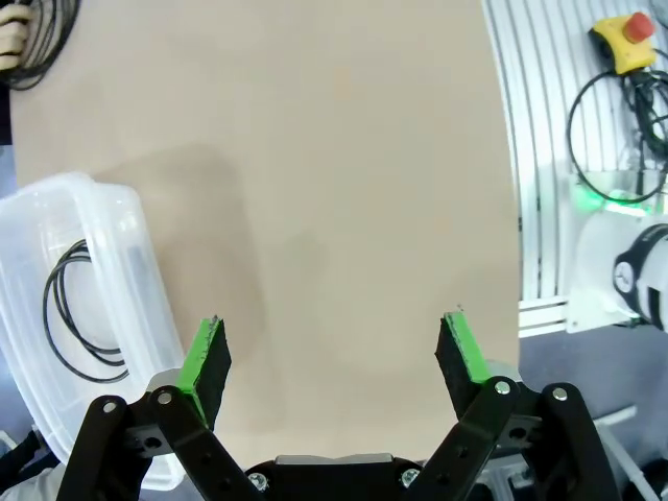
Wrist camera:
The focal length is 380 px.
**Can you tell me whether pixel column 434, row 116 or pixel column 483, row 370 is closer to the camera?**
Pixel column 483, row 370.

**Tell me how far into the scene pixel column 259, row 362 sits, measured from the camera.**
0.401 meters.

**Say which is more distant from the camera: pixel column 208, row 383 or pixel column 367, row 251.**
Pixel column 367, row 251.

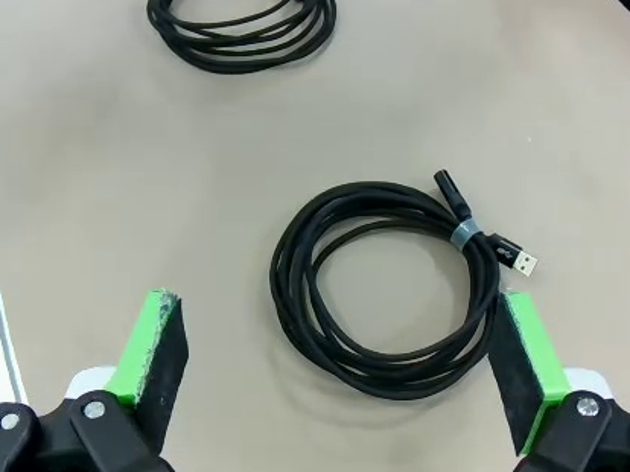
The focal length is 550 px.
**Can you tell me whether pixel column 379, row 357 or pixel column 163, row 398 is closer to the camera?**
Pixel column 163, row 398.

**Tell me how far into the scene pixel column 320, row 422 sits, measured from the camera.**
0.297 meters.

